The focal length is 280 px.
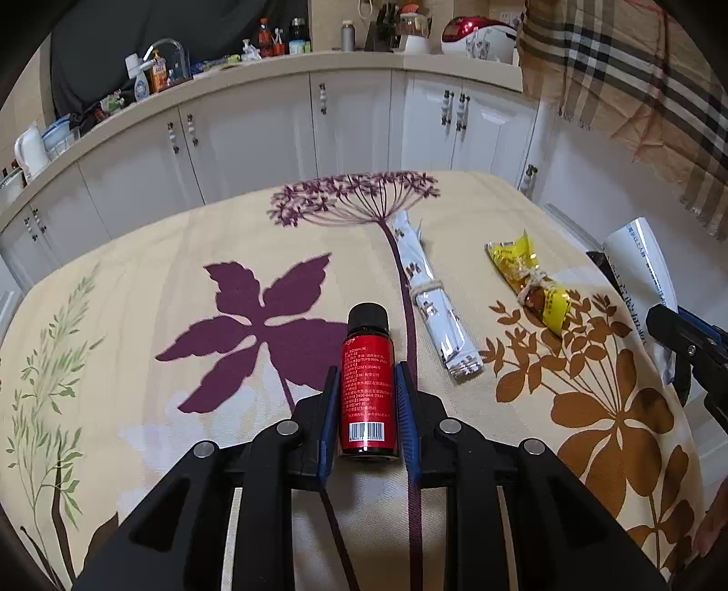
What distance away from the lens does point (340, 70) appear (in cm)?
67.5

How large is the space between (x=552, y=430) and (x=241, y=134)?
1.010m

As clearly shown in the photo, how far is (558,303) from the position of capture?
0.134 m

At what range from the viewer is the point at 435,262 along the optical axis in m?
0.184

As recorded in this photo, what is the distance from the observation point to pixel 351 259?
187 mm

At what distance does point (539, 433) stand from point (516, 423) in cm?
1.5

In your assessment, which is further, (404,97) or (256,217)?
(404,97)

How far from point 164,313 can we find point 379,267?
0.153 meters

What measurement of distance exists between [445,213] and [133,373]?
265 millimetres

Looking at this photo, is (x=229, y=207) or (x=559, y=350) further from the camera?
(x=229, y=207)

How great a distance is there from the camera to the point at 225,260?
19.0 cm

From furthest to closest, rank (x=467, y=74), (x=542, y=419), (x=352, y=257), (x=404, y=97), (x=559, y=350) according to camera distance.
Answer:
(x=404, y=97)
(x=467, y=74)
(x=352, y=257)
(x=559, y=350)
(x=542, y=419)

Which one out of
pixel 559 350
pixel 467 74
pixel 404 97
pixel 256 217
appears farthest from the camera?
pixel 404 97

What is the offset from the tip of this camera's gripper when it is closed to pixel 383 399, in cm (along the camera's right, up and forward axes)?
(0.6, 0.0, -3.0)

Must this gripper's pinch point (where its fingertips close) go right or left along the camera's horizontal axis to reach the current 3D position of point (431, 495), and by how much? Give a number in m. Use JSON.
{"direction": "right", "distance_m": 0.027}

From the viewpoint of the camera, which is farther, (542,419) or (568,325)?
(568,325)

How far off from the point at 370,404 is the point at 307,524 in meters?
0.060

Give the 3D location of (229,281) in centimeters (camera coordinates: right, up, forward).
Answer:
(-9.5, 1.6, 17.4)

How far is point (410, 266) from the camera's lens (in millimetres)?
165

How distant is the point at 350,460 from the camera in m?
0.105

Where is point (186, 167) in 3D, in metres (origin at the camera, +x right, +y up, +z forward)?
(-0.608, 0.462, 0.707)

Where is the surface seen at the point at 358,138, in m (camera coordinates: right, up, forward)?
(-0.034, 0.617, 0.904)

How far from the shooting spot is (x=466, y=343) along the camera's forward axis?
133mm

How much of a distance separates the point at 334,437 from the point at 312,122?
0.988m

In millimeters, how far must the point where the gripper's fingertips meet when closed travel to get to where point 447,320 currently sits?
49

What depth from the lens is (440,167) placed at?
32.44 inches

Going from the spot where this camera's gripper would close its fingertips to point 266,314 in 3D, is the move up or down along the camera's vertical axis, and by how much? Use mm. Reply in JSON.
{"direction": "up", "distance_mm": 29}
